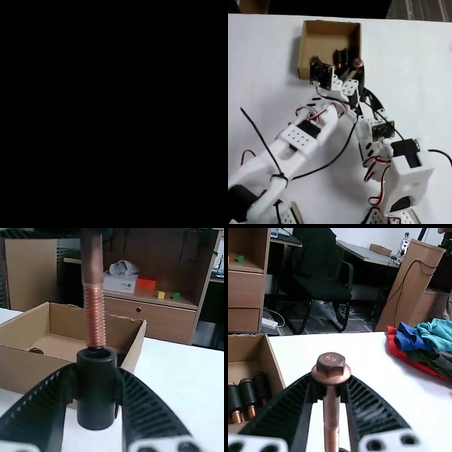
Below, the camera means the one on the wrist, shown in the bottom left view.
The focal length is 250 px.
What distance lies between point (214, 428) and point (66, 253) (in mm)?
1671

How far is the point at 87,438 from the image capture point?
8.33 inches

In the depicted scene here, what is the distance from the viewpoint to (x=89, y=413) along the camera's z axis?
12.9 centimetres

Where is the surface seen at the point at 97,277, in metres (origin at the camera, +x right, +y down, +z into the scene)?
(-0.007, -0.030, 0.117)

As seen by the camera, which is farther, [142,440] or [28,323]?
[28,323]

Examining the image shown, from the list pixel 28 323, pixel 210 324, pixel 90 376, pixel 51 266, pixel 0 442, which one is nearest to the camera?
pixel 0 442

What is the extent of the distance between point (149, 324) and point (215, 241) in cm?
43.5

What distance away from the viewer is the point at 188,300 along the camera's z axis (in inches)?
47.30

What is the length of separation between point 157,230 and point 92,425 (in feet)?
4.389

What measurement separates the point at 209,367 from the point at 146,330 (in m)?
0.849

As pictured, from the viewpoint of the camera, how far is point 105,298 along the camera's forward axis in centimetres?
117.9

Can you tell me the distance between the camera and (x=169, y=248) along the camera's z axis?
4.316 ft

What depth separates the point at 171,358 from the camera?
1.226ft

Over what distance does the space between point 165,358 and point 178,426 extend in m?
0.287

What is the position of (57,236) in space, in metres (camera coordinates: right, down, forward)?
(-0.027, -0.051, 0.122)

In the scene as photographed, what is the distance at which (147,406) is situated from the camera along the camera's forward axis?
0.332ft

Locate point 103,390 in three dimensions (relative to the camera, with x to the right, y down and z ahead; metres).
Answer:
(-0.004, 0.025, 0.125)

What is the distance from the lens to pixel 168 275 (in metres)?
1.373

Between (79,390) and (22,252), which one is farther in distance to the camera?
(22,252)

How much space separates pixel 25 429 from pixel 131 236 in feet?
4.540

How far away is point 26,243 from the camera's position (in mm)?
1165

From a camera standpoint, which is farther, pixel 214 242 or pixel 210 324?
pixel 210 324

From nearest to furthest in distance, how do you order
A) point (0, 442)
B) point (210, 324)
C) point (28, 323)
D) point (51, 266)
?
1. point (0, 442)
2. point (28, 323)
3. point (51, 266)
4. point (210, 324)
